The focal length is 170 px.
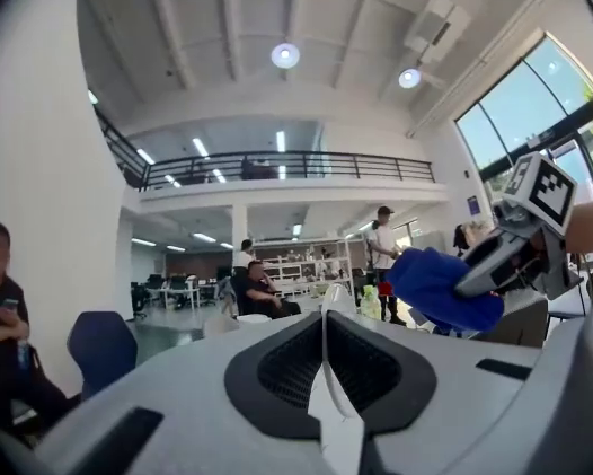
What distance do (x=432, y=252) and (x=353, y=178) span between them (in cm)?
361.2

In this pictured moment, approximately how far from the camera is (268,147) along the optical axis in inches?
231.44

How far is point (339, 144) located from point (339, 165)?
63.9 centimetres

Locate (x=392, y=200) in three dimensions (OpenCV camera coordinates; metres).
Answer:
(2.220, -0.856, 3.508)

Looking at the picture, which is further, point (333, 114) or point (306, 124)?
point (306, 124)

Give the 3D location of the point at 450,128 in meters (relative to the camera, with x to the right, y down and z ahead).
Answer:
(4.105, -2.978, 2.988)

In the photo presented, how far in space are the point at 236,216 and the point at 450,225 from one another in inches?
208.46

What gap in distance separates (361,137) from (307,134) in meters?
2.093

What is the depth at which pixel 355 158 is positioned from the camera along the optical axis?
382.7 centimetres

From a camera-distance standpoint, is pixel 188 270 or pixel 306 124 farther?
pixel 188 270

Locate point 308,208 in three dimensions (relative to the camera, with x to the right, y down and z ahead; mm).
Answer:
(275, -695, 3994)

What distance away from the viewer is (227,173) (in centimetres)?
390.6

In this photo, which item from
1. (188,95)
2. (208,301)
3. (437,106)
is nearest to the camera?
(437,106)

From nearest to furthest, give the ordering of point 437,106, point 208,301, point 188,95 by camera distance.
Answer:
1. point 437,106
2. point 188,95
3. point 208,301

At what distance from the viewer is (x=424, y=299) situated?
0.548 feet

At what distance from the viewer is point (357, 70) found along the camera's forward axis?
322.8 cm

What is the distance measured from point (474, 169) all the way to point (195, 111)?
7.334m

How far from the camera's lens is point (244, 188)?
3224mm

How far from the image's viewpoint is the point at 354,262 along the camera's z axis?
5896mm

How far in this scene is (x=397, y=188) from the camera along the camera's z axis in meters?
3.496

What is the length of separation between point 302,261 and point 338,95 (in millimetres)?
4781

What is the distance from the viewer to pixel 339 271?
3.440 m

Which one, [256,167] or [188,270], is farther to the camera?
[188,270]
